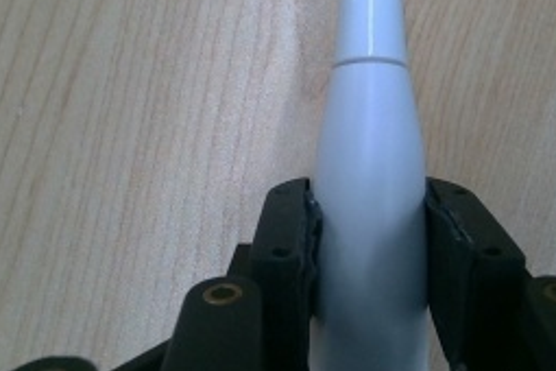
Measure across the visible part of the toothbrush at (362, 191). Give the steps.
Actual span ≈ 2.1 cm
Edges: (312, 191), (423, 193)
Apparent span = sqrt((423 - 312)^2 + (193 - 191)^2) = 111 px
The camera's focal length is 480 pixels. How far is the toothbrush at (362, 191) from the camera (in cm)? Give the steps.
Depth = focal length * actual span / apparent span = 480 * 2.1 / 111 = 9.1 cm
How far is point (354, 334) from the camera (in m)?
0.087
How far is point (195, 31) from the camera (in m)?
0.113
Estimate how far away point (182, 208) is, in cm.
11.3
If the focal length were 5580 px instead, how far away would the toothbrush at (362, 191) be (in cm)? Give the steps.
Depth = focal length * actual span / apparent span = 5580 * 2.1 / 111 = 105.6 cm
